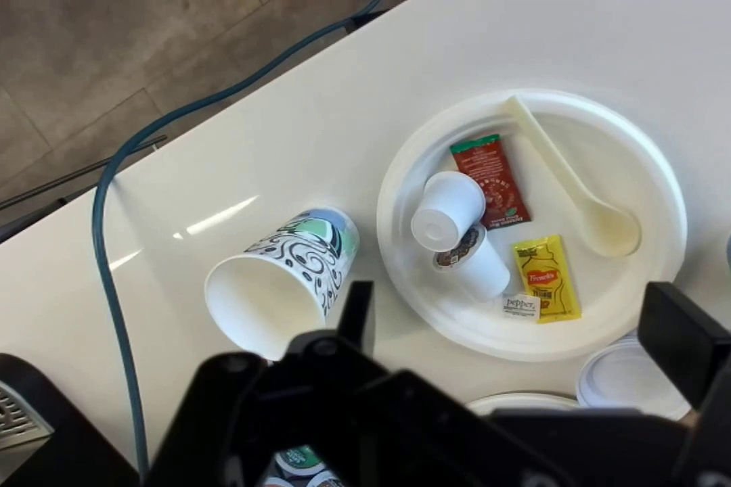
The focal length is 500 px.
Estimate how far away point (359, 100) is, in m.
0.371
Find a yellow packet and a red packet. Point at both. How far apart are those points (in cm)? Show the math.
Yellow packet: at (548, 279), depth ≈ 40.1 cm
Red packet: at (492, 182), depth ≈ 37.0 cm
Gap in the image plane ≈ 9.0 cm
Depth gap = 40.1 - 37.0 = 3.1 cm
Straight-line distance = √(gap in the image plane² + depth gap²) = √(9.0² + 3.1²) = 9.5 cm
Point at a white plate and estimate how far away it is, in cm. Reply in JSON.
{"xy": [614, 155], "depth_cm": 34.1}
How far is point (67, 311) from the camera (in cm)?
57.9
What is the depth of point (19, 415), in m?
0.643
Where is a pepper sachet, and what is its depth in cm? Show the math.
Pixel: (519, 306)
Opposite edges: (501, 303), (539, 309)
Span in pixels = √((539 - 501)² + (309 - 303)²) = 38 px
Physical span ≈ 3.2 cm
Depth = focal length · physical span / span in pixels = 500 · 3.2 / 38 = 42.1 cm
